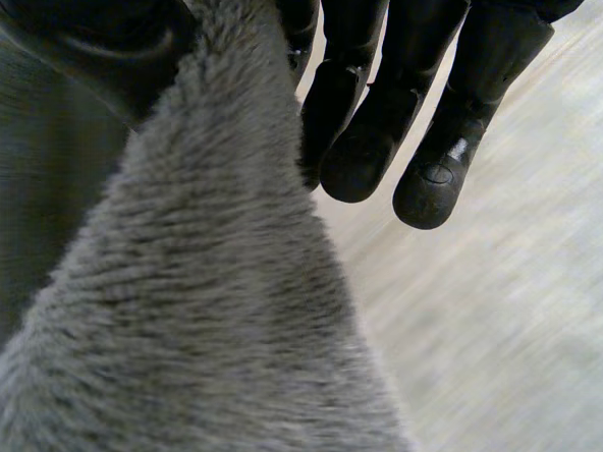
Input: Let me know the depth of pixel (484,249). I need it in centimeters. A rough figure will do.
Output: 57 centimeters
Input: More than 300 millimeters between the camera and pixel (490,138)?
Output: yes
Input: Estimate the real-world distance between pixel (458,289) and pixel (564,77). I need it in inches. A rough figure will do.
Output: 16 inches
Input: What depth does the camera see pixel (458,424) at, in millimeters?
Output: 489 millimeters
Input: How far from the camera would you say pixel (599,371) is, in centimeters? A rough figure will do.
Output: 49 centimeters
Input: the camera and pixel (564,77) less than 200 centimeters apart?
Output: yes
